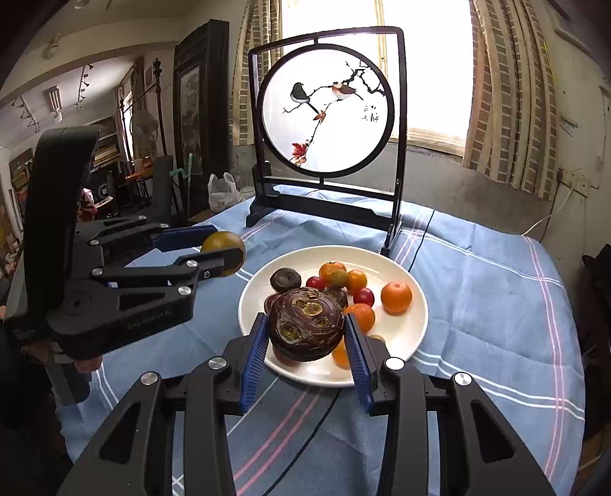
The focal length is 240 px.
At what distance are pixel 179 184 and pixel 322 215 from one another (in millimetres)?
1795

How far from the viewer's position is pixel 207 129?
4.306 ft

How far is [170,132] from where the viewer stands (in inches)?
63.12

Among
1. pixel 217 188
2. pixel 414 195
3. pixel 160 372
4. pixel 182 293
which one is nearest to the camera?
pixel 182 293

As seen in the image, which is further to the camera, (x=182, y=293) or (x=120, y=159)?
(x=120, y=159)

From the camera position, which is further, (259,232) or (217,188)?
(217,188)

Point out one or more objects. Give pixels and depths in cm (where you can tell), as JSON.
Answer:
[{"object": "plate", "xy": [411, 335], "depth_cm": 26.0}, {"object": "thin black cable", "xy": [415, 255]}]

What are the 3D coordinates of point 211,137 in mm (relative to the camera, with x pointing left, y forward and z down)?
(651, 1353, -838)

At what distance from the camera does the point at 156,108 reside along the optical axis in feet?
5.53

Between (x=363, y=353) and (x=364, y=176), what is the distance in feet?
3.90

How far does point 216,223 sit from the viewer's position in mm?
583

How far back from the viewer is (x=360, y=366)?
81mm

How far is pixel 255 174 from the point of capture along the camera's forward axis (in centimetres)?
55.6

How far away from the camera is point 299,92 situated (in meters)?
0.40

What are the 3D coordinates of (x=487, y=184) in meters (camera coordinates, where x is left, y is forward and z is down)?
(-0.810, 0.782, -0.340)

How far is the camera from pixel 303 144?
0.47 meters

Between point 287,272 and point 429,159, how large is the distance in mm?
954
